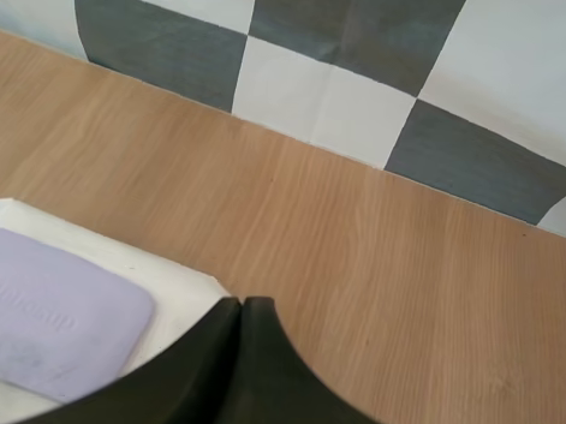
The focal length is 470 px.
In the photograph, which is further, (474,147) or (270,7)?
(474,147)

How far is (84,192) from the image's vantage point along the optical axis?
1.218 ft

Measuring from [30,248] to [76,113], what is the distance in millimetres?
193

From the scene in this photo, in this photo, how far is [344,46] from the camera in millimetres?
374

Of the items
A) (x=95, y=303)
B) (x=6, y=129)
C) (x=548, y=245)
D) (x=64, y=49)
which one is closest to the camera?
(x=95, y=303)

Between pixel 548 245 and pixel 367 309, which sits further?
pixel 548 245

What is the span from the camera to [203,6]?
1.273 ft

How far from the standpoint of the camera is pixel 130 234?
0.36 m

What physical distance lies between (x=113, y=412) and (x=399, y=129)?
0.39 meters

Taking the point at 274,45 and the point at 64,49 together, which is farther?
the point at 64,49

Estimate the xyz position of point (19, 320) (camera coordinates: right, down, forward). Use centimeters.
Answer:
(-12.9, 5.3, 23.5)

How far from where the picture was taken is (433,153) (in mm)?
418

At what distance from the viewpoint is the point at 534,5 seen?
288 millimetres

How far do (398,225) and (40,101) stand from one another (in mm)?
337

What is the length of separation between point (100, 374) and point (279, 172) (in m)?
0.24

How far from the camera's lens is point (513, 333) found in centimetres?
37.0

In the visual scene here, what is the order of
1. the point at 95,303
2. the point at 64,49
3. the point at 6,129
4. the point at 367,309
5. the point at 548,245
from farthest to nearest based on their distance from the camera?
the point at 64,49 → the point at 548,245 → the point at 6,129 → the point at 367,309 → the point at 95,303

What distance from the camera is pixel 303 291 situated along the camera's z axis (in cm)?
35.8

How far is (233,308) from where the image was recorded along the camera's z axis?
0.360 feet

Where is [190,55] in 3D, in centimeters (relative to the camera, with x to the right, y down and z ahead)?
(-8.4, -14.3, 42.2)

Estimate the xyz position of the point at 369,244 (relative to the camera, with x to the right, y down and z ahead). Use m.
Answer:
(0.073, 0.027, 0.393)

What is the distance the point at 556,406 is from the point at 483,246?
5.34 inches

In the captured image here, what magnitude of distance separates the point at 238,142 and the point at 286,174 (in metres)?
0.06
